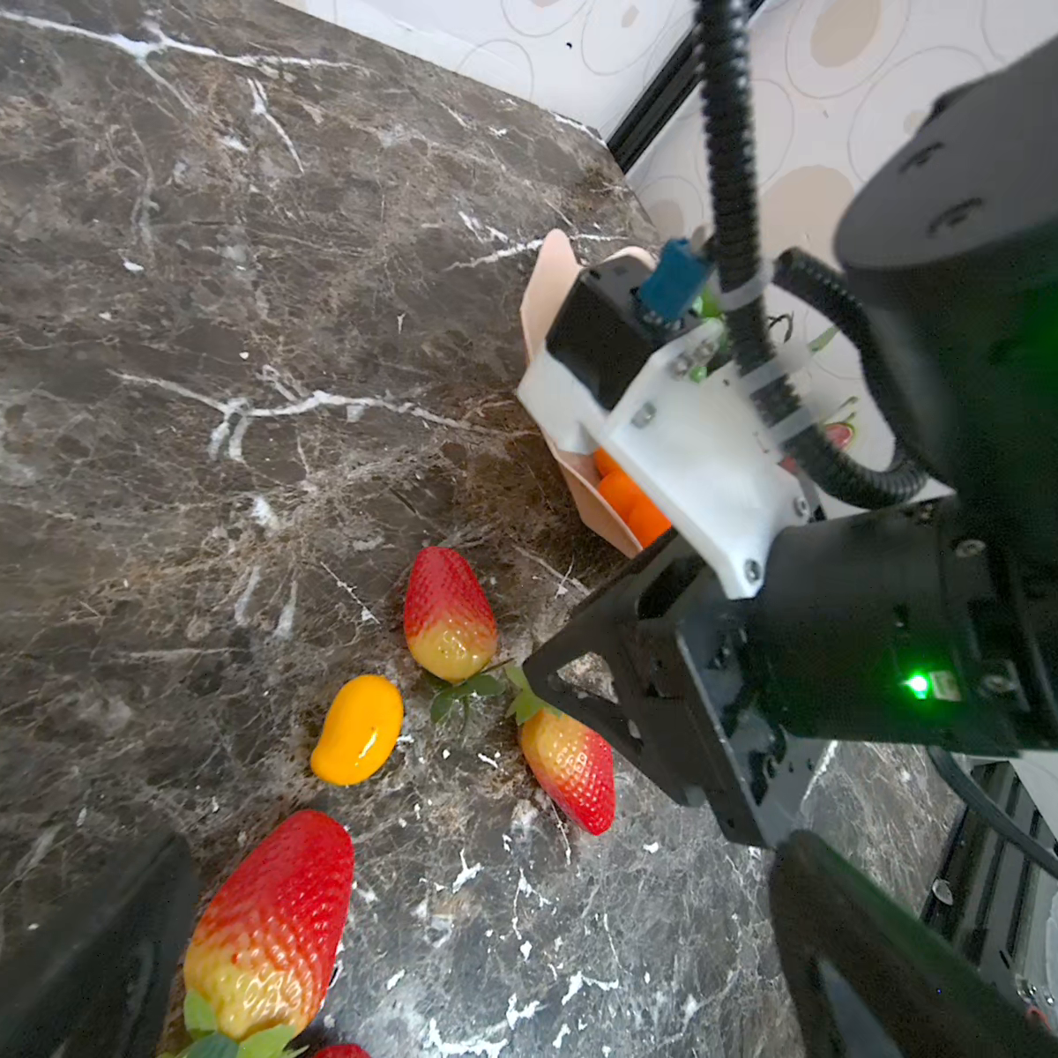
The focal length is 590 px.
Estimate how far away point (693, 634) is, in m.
0.15
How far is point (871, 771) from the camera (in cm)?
42.2
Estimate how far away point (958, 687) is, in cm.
12.7
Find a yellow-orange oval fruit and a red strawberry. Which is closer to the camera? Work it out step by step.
Yellow-orange oval fruit: pixel (367, 714), depth ≈ 21.5 cm
Red strawberry: pixel (449, 626), depth ≈ 23.9 cm
Depths: 21.5 < 23.9
Closer to the camera: yellow-orange oval fruit
